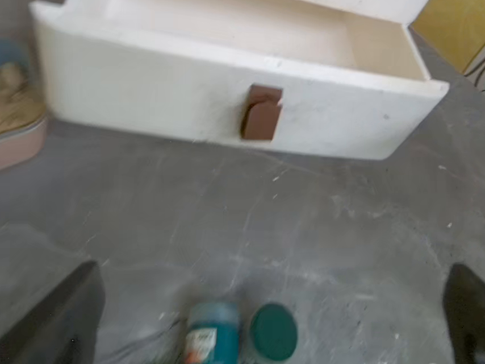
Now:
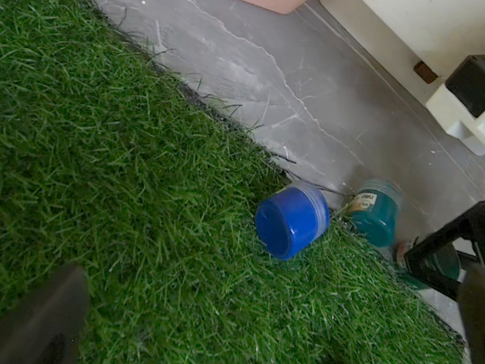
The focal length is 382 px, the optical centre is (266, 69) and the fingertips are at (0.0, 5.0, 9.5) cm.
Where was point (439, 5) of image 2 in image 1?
[144, 94]
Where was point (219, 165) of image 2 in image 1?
out of view
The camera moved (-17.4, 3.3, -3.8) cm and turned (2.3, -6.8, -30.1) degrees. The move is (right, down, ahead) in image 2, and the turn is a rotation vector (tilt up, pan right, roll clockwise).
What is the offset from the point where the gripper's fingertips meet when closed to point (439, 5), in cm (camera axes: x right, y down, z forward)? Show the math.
Same point in image 1: (144, 94)
Lens distortion: small
Corrected for the turn = (144, 94) rotated by (-2.3, 6.8, 30.1) degrees = (190, 56)
Shift in x = 190 − 439 = -249 px
Pixels from centre = 190 − 266 = -76 px
Depth = (focal length × move right − pixels from centre × move ahead) ÷ shift = (382 × (-17.4) − (-76) × (-3.8)) ÷ (-249) = (-6646.8 − 288.8) ÷ (-249) = -6935.6 ÷ (-249) = 27.9 cm
Right of the camera ≈ 12.6 cm
Down from the camera ≈ -4.3 cm
From the fingertips = (right, down, depth) − fingertips = (12.6, -4.3, 27.9) − (0.0, 5.0, 9.5) = (12.6, -9.3, 18.4) cm
Between the fingers? no
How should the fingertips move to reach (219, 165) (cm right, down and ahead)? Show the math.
Same point in image 1: out of view, so can't triangulate
Depth ≈ 23.6 cm
Right of the camera ≈ -2.9 cm
Down from the camera ≈ 5.5 cm
From the fingertips = (right, down, depth) − fingertips = (-2.9, 5.5, 23.6) − (0.0, 5.0, 9.5) = (-2.9, 0.5, 14.1) cm
Between the fingers? no
